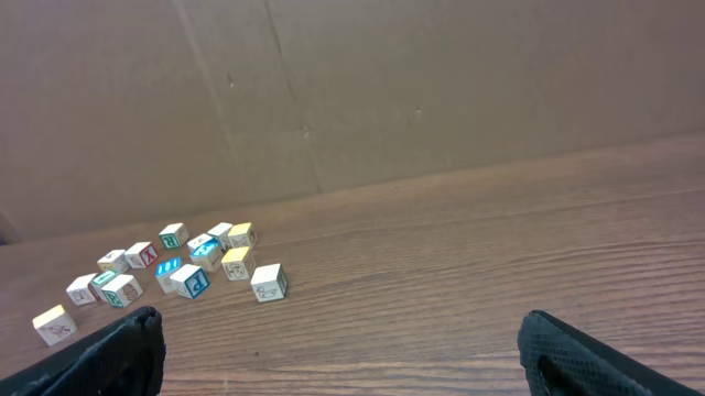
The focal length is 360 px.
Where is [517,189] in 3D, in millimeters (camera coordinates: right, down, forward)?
(240, -10, 510)

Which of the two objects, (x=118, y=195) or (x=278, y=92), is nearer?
(x=278, y=92)

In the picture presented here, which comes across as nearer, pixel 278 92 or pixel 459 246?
pixel 459 246

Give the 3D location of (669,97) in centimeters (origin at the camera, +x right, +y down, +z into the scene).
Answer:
(47.9, -14.9, 53.1)

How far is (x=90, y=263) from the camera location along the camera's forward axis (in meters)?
0.626

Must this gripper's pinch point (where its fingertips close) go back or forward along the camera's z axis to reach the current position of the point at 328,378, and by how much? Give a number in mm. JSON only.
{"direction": "forward", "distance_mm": 206}

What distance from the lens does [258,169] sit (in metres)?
0.665

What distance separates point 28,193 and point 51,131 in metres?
0.193

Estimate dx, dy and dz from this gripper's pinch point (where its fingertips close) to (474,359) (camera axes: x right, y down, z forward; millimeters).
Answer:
(100, 96, 190)

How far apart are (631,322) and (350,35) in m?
0.487

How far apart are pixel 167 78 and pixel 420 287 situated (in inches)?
21.26

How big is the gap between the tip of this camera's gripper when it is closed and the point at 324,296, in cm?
31.4

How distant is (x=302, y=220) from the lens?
58.1 centimetres

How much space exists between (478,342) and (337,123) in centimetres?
41.5

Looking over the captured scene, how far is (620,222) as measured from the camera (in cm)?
39.2

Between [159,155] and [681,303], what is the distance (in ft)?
2.506

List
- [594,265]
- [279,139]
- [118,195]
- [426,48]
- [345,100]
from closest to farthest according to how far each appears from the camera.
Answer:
[594,265]
[426,48]
[345,100]
[279,139]
[118,195]

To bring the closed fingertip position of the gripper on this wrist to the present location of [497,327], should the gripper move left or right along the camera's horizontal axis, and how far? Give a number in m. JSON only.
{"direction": "right", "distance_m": 0.128}

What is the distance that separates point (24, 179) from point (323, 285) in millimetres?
769

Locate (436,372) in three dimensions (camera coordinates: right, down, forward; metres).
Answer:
(0.070, 0.140, 0.283)

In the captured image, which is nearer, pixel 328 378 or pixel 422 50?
pixel 328 378

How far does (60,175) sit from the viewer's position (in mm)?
744

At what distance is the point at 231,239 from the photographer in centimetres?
51.8

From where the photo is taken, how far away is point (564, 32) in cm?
51.0

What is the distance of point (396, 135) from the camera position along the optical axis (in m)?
0.603

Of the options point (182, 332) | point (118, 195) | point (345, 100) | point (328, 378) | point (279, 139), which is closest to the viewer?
point (328, 378)

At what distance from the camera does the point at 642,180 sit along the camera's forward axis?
45.6cm
